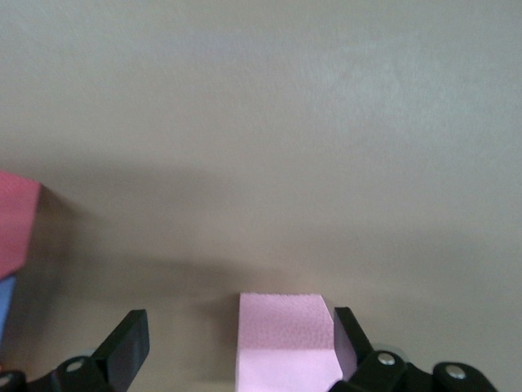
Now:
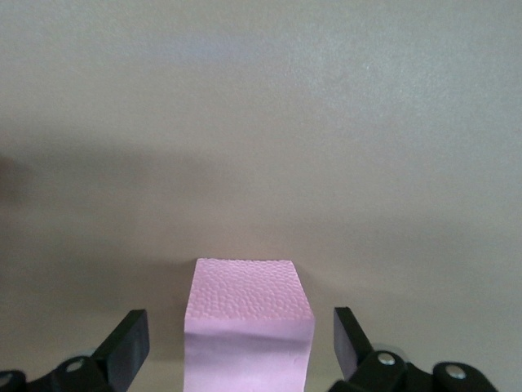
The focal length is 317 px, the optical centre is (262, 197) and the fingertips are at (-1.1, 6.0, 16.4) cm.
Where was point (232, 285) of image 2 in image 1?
[272, 317]
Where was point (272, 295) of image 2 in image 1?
[308, 327]
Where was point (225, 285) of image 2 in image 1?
[266, 317]
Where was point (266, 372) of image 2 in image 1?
out of view
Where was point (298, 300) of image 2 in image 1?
[330, 330]
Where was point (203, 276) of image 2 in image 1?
[247, 310]
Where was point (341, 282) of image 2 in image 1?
[362, 309]
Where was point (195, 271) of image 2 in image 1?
[240, 306]
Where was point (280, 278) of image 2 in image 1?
[313, 311]
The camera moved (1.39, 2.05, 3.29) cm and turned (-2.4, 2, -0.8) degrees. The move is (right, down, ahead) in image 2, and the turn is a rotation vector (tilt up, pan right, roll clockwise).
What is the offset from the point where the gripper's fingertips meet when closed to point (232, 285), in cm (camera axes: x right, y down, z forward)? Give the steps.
Match in image 1: (272, 317)
Lens distortion: small
Corrected for the turn = (272, 317) rotated by (2.4, -2, 0.8) degrees = (259, 302)
Parallax in x = 259 − 232 = 27 px
Pixels from centre = 259 − 262 = -3 px
Depth = (focal length × move right − pixels from centre × move ahead) / parallax = (317 × 1.39 − (-3) × 3.29) / 27 = (440.63 − (-9.87)) / 27 = 450.5 / 27 = 16.7 cm
Right of the camera = (x − centre x) × depth / focal length = (232 − 262) × 16.7 / 317 = -1.6 cm
Down from the camera = (y − centre y) × depth / focal length = (285 − 197) × 16.7 / 317 = 4.6 cm
Offset = (right, down, depth) − fingertips = (-1.6, 4.6, 16.7) − (-1.1, 6.0, 16.4) = (-0.5, -1.4, 0.3) cm
Between the fingers? maybe
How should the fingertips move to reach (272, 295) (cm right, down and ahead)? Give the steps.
Match in image 1: (308, 327)
Lens distortion: small
Corrected for the turn = (308, 327) rotated by (2.4, -2, 0.8) degrees = (294, 312)
Parallax in x = 294 − 272 = 22 px
Pixels from centre = 294 − 262 = 32 px
Depth = (focal length × move right − pixels from centre × move ahead) / parallax = (317 × 1.39 − 32 × 3.29) / 22 = (440.63 − 105.28) / 22 = 335.35 / 22 = 15.2 cm
Right of the camera = (x − centre x) × depth / focal length = (272 − 262) × 15.2 / 317 = 0.5 cm
Down from the camera = (y − centre y) × depth / focal length = (295 − 197) × 15.2 / 317 = 4.7 cm
Offset = (right, down, depth) − fingertips = (0.5, 4.7, 15.2) − (-1.1, 6.0, 16.4) = (1.6, -1.3, -1.2) cm
Between the fingers? maybe
